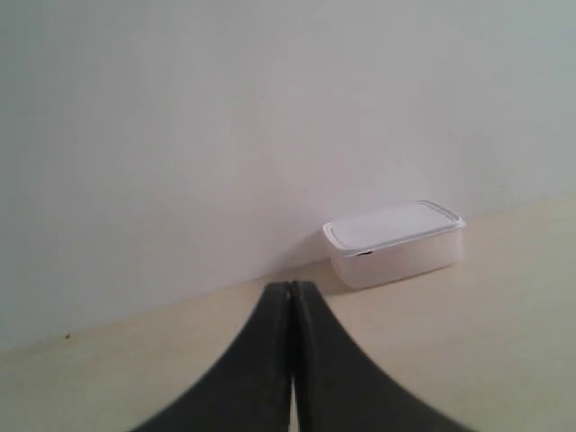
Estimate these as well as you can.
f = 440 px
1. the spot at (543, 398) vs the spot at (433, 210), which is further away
The spot at (433, 210)
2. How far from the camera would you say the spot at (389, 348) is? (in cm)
48.4 centimetres
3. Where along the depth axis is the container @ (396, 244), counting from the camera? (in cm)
58.6 centimetres
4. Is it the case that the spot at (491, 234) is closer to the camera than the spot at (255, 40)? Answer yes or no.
No
